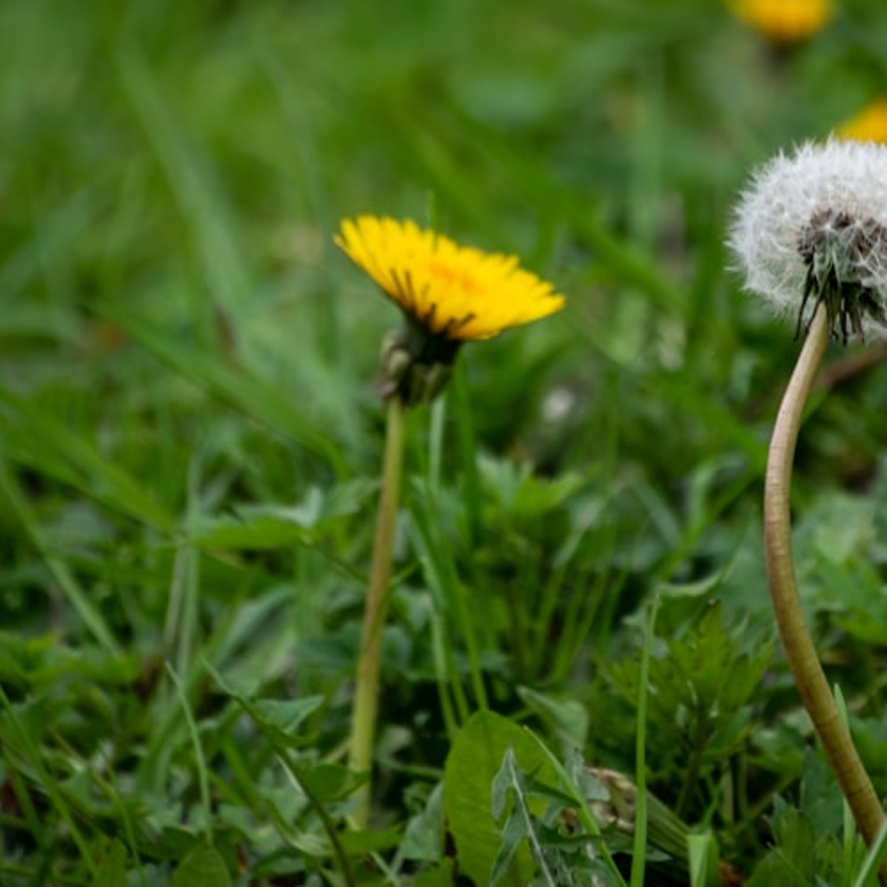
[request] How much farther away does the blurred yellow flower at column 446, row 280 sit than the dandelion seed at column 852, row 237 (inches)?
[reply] About 2 inches.
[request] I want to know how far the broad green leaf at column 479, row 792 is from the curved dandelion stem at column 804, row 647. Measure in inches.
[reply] About 3 inches.
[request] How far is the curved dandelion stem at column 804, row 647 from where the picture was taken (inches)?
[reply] About 13 inches.
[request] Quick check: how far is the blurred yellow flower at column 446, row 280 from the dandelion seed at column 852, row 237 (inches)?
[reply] About 3 inches.
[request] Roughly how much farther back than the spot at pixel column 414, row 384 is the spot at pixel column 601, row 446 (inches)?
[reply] About 4 inches.
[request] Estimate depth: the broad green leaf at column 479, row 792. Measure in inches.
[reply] About 14 inches.
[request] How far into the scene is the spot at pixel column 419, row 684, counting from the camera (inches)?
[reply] About 16 inches.
